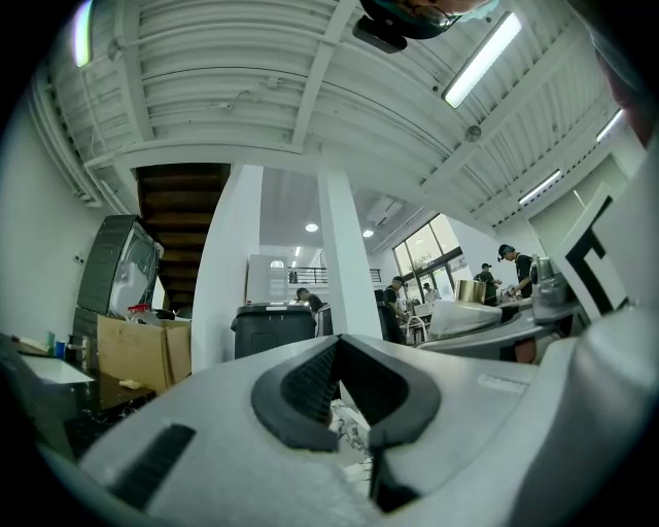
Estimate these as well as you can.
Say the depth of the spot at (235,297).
roughly 1.4 m
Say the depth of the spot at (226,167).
roughly 1.3 m
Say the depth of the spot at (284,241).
roughly 6.4 m
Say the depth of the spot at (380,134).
roughly 1.4 m
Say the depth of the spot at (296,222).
roughly 5.9 m
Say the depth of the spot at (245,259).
roughly 1.9 m
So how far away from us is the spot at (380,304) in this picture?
roughly 1.3 m
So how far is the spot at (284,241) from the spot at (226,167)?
roughly 5.1 m
